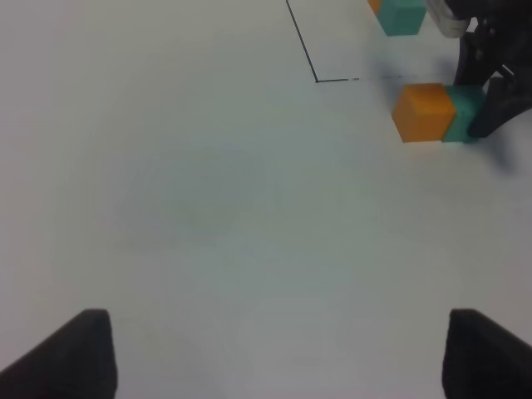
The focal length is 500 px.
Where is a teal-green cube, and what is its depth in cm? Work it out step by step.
Location: (466, 97)
Opposite edges: (461, 141), (465, 85)
Size in pixels = √((465 − 461)² + (141 − 85)²) = 56 px
Physical size ≈ 5.3 cm
Depth = focal length × physical size / size in pixels = 500 × 5.3 / 56 = 47.3 cm
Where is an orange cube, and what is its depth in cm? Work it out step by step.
Location: (424, 114)
Opposite edges: (392, 113), (455, 113)
Size in pixels = 455 − 392 = 63 px
Physical size ≈ 6.2 cm
Depth = focal length × physical size / size in pixels = 500 × 6.2 / 63 = 49.2 cm
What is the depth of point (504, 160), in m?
0.490
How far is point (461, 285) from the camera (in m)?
0.401
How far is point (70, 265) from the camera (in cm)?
37.8
